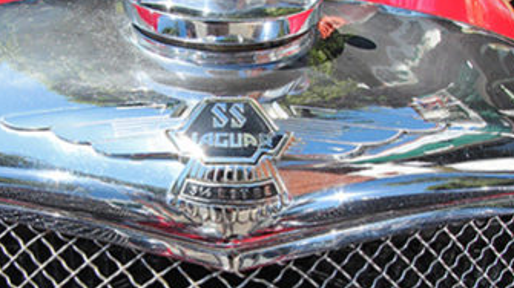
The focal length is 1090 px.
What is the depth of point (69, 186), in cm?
80.4
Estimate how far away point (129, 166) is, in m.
0.80
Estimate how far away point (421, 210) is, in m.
0.83
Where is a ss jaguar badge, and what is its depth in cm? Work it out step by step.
Pixel: (229, 166)
Opposite edges: (227, 98), (230, 235)
Apparent size = sqrt((230 - 227)^2 + (235 - 98)^2) = 137 px
True size: about 9.8 cm
Distance from the camera = focal length * true size / apparent size = 1090 * 9.8 / 137 = 78.0 cm
